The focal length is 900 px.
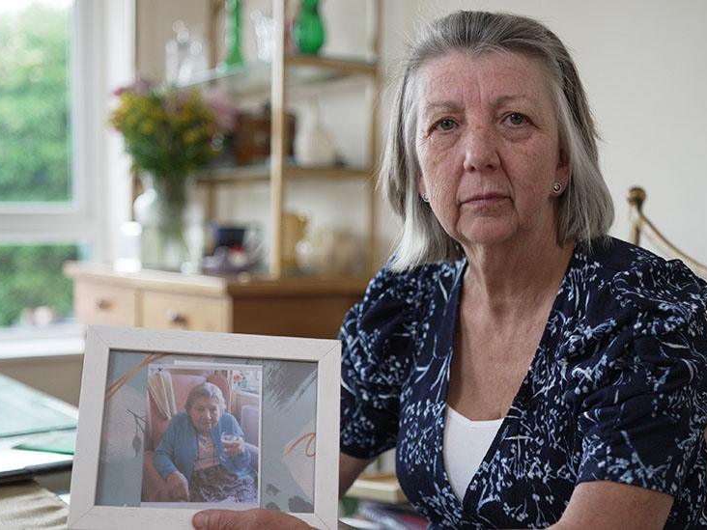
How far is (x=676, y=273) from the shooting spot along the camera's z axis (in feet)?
3.74

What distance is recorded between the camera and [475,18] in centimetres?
122

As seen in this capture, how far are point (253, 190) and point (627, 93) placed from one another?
1689 millimetres

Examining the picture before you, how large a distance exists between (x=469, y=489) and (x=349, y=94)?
192 centimetres

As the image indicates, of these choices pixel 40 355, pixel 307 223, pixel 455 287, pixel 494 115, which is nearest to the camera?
pixel 494 115

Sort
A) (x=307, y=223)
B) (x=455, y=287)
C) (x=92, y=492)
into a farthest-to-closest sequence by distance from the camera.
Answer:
(x=307, y=223) > (x=455, y=287) > (x=92, y=492)

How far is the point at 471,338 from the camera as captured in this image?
131 centimetres

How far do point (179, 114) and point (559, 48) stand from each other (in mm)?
1974

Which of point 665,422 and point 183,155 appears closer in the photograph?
point 665,422

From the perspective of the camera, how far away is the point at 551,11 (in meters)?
2.22

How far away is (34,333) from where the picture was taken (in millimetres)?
3795

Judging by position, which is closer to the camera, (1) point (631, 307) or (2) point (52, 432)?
(1) point (631, 307)

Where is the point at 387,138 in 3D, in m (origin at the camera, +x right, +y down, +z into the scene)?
(0.05, -0.19, 1.38)

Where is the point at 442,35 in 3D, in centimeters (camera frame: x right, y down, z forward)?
(12, -32, 124)

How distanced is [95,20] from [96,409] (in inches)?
129

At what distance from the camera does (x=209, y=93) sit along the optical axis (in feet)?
10.3

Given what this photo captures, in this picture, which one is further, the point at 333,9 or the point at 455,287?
the point at 333,9

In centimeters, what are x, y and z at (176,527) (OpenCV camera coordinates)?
(-18, 26, 91)

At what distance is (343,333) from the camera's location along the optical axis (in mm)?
1452

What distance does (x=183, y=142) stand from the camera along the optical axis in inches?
118

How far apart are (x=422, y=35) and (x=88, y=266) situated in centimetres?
236

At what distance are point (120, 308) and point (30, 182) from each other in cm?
107

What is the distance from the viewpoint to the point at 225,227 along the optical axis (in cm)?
296
